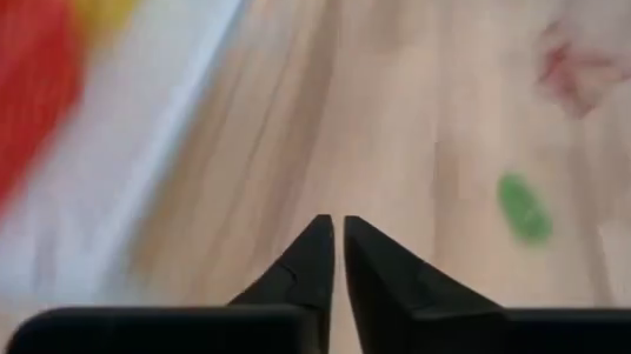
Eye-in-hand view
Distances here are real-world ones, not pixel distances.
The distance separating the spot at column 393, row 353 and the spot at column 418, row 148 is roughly 30.9 cm.
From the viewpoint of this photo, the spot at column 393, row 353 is 6.7 cm away.
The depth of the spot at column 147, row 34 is 21.6 cm.
